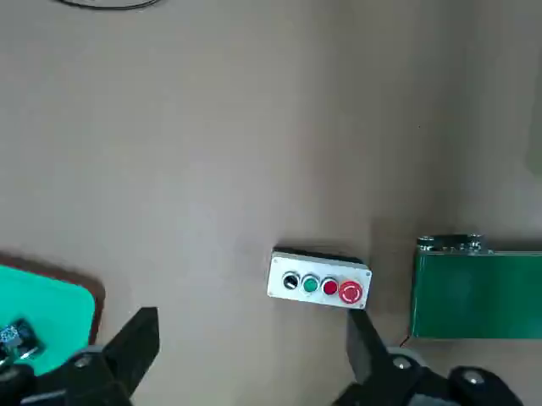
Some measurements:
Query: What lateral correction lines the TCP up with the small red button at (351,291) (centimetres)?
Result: Right by 13.1cm
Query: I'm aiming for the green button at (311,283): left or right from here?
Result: Right
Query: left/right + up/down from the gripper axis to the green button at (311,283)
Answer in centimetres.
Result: Right by 6.6cm and down by 12.4cm
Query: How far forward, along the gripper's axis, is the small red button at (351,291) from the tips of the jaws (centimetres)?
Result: 36.9cm
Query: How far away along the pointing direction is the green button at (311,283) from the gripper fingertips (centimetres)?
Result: 37.7cm
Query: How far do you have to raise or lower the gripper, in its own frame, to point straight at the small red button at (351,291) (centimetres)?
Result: Down by 13.4cm
